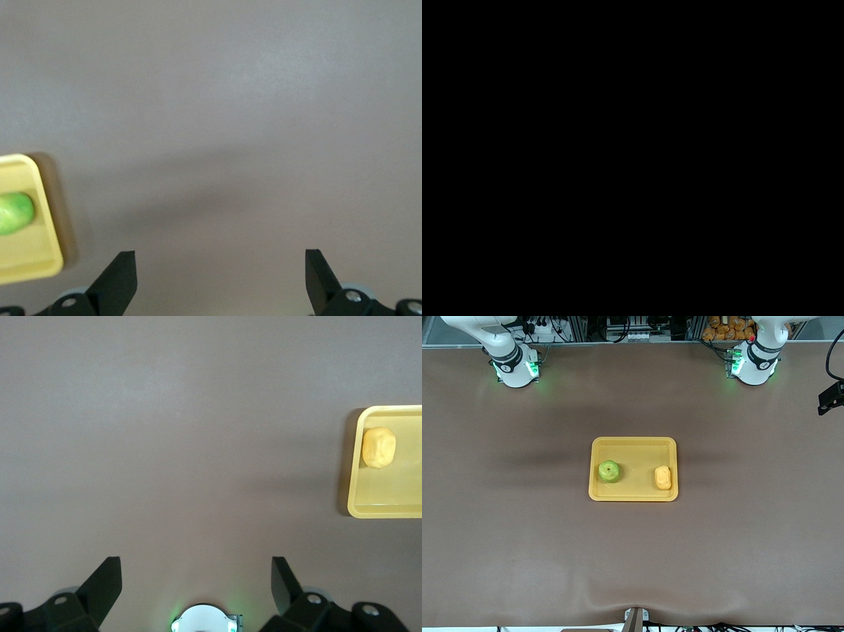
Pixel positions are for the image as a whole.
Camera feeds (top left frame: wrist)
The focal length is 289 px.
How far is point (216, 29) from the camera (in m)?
0.554
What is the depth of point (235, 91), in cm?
57.2
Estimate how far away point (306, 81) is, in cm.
56.9
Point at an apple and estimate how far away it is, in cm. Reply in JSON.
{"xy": [14, 213], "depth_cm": 54.3}
